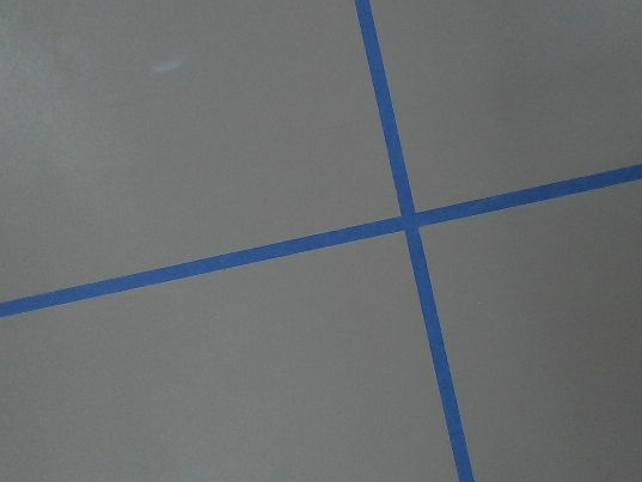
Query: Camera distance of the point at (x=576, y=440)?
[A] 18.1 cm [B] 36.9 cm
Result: [B] 36.9 cm
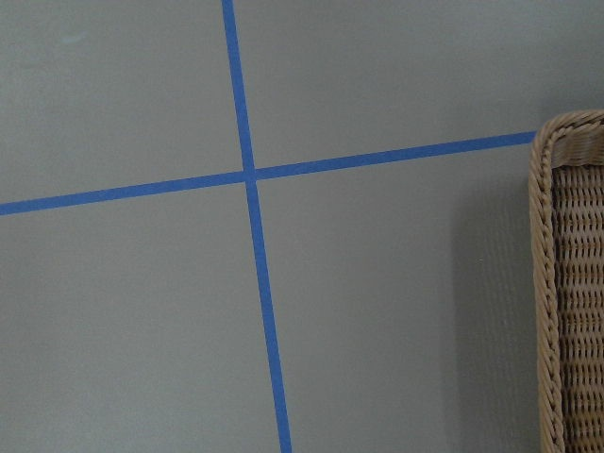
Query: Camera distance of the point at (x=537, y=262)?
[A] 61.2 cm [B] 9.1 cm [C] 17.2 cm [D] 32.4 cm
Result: [D] 32.4 cm
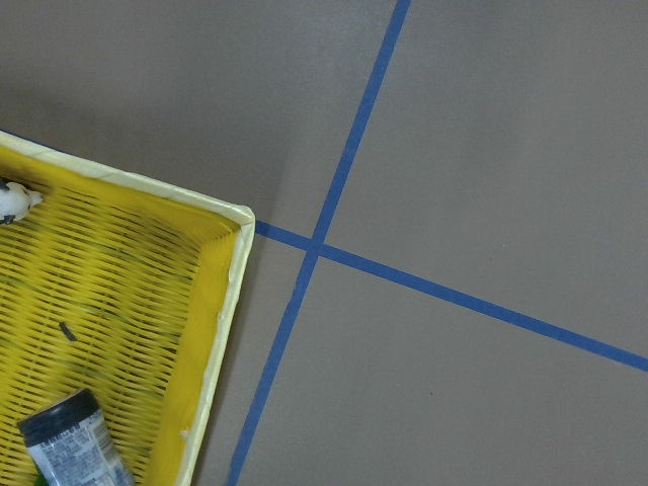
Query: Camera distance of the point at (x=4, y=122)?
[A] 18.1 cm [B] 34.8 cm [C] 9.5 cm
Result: [B] 34.8 cm
